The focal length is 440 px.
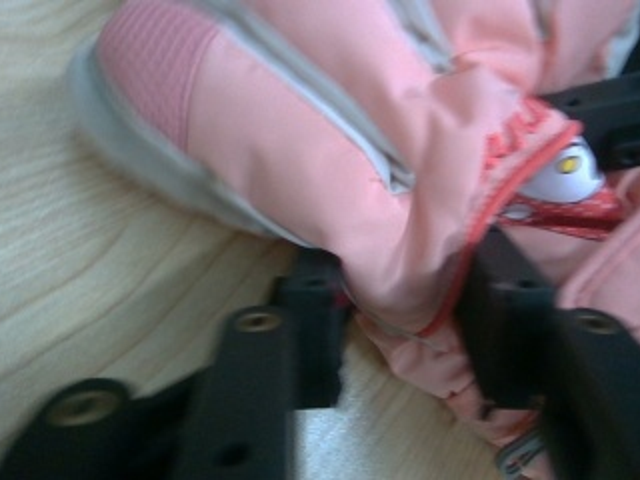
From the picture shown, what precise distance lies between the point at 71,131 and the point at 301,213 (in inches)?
2.37

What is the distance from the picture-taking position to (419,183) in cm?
8.3

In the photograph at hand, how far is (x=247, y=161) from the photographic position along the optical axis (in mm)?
80

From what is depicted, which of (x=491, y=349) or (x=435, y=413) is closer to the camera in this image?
(x=491, y=349)

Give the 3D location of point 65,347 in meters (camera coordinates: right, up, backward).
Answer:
(-0.050, -0.021, -0.090)

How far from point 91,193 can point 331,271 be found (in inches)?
2.31

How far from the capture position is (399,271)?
0.086 metres

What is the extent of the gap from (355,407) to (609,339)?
2.65 inches

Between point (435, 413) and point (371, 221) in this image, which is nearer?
point (371, 221)

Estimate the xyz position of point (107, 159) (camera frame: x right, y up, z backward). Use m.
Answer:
(-0.049, 0.019, -0.105)

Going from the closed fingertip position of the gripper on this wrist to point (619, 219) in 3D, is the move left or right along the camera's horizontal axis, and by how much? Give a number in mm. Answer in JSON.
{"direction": "right", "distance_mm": 39}

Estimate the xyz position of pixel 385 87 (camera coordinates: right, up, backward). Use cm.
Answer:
(1.2, 2.8, -7.9)

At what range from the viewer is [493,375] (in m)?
0.069

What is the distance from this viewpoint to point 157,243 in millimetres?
104

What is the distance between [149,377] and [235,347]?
41mm

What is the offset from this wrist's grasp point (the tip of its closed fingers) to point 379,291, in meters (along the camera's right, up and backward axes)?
(-0.008, -0.003, 0.025)

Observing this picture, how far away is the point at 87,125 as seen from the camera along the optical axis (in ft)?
0.303

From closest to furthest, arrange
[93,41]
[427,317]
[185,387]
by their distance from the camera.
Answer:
[185,387] → [427,317] → [93,41]

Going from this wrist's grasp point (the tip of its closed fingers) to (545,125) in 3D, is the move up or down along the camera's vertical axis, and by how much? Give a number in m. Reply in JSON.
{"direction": "up", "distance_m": 0.029}

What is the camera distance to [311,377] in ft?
0.245

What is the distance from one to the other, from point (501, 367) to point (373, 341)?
0.143ft

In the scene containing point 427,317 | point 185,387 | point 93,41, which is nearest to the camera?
point 185,387

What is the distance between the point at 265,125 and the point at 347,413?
73 millimetres

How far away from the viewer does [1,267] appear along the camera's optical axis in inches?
3.56

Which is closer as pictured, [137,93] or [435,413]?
[137,93]

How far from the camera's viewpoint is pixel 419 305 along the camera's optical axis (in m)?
0.088

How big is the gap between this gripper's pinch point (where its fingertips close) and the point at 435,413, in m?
0.043
